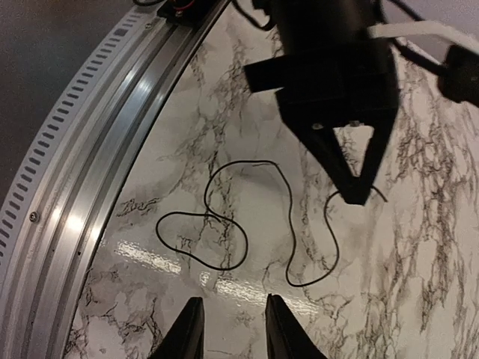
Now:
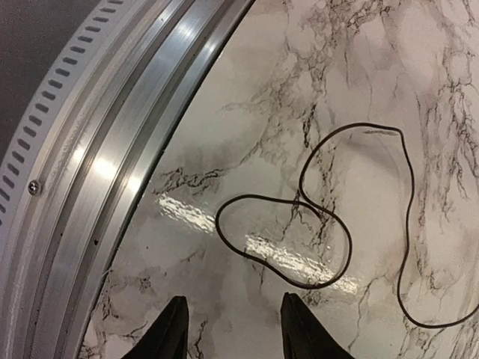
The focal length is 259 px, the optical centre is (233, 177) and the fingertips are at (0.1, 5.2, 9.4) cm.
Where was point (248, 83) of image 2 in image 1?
[172, 142]
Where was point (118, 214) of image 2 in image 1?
[94, 232]
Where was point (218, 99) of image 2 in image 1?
[154, 154]
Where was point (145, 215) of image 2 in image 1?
[112, 230]
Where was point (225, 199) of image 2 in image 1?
[161, 216]
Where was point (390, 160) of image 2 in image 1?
[273, 182]
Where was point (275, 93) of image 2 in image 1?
[190, 146]
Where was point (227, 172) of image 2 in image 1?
[162, 199]
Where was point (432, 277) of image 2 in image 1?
[324, 260]
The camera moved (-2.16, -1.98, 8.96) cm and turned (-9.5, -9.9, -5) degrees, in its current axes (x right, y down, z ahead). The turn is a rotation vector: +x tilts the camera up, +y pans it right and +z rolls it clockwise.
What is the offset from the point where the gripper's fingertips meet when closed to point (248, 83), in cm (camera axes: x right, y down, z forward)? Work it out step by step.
Match in image 1: (172, 142)
Lens distortion: too large to triangulate
Estimated depth ≈ 15.7 cm
Right of the camera ≈ 0.9 cm
Down from the camera ≈ -6.0 cm
From the fingertips = (right, down, depth) − fingertips = (0.9, -6.0, 15.7) − (0.1, 5.2, 9.4) = (0.8, -11.2, 6.3) cm
Between the fingers? no
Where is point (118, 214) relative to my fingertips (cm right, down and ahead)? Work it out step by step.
Match in image 1: (94, 232)
Lens distortion: too large to triangulate
Estimated depth ≈ 14.5 cm
Right of the camera ≈ -6.9 cm
Down from the camera ≈ 2.2 cm
From the fingertips = (right, down, depth) − fingertips = (-6.9, 2.2, 14.5) − (0.1, 5.2, 9.4) = (-7.0, -3.0, 5.1) cm
Between the fingers? no
